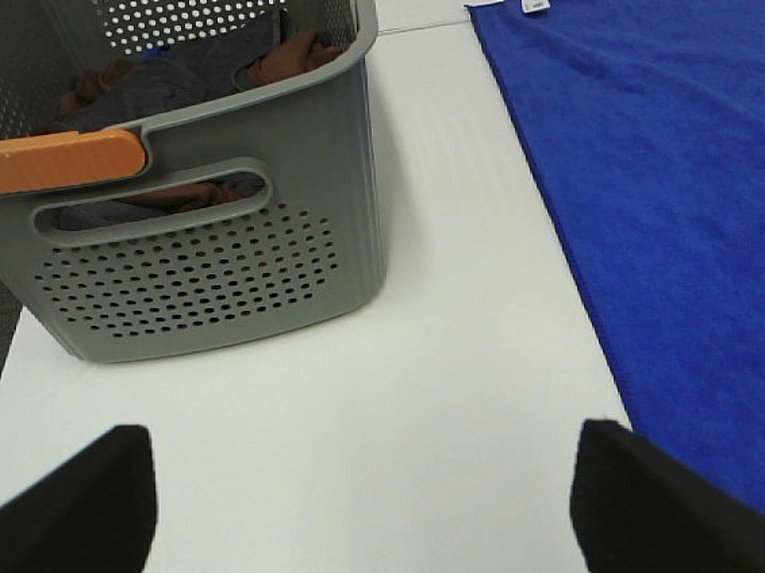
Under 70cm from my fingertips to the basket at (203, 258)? yep
